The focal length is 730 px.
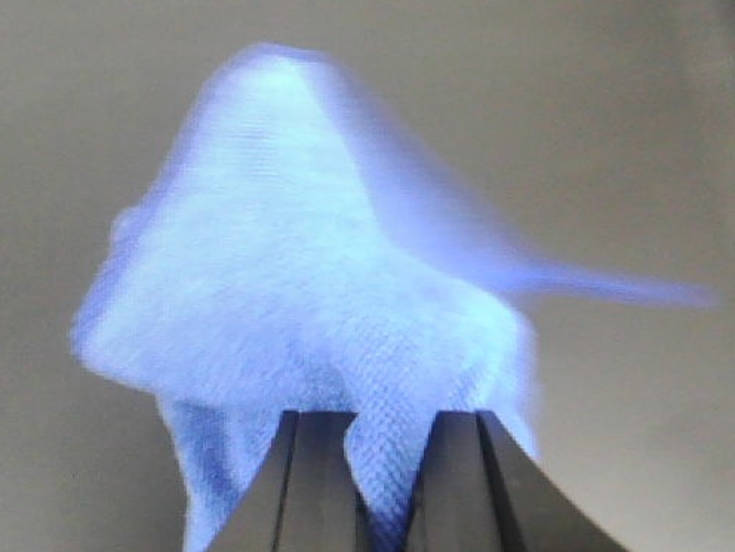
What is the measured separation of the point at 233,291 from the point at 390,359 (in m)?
0.050

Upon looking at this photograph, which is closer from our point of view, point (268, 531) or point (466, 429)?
point (268, 531)

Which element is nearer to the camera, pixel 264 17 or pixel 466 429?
pixel 466 429

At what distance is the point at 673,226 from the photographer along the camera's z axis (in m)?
0.406

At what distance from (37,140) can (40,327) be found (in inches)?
4.17

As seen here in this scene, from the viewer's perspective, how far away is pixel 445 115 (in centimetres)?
42.8

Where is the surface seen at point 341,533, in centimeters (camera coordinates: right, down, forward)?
(-0.3, 3.0, 8.6)

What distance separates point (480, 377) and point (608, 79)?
36.9 centimetres

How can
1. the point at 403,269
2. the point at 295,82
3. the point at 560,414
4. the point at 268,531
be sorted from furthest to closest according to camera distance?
the point at 560,414, the point at 295,82, the point at 403,269, the point at 268,531

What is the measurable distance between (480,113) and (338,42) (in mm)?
95

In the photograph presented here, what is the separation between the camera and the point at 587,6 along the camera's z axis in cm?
46.0

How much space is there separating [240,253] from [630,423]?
256mm

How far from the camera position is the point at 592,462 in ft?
1.103

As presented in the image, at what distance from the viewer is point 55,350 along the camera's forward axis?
1.207ft

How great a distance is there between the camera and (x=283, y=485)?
0.095m

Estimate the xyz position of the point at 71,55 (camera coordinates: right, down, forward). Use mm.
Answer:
(-167, -125, 426)

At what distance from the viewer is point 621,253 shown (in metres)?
0.393

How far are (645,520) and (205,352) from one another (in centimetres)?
25.6

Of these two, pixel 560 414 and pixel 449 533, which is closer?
pixel 449 533

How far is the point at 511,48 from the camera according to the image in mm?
445

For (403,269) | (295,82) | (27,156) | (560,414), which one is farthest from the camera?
(27,156)

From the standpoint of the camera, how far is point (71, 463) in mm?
349

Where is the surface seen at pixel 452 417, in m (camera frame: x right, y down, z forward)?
(0.013, 0.022, 0.114)
